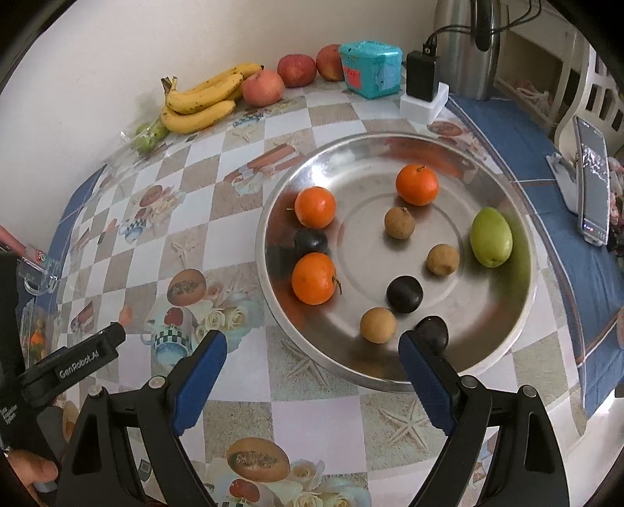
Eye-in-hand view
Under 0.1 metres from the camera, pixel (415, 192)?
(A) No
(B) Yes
(A)
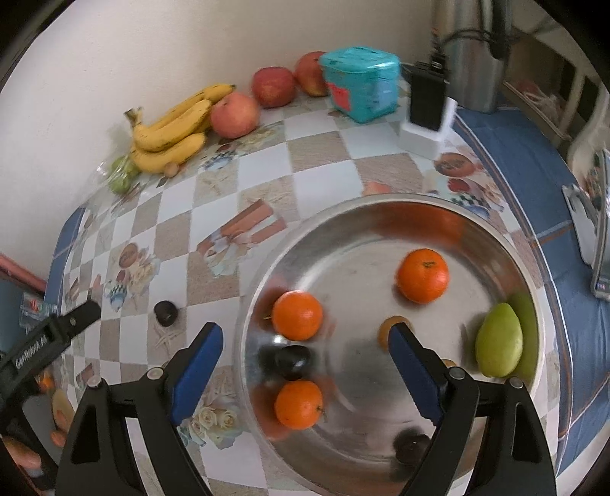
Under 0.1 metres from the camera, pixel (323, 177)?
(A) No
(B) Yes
(A)
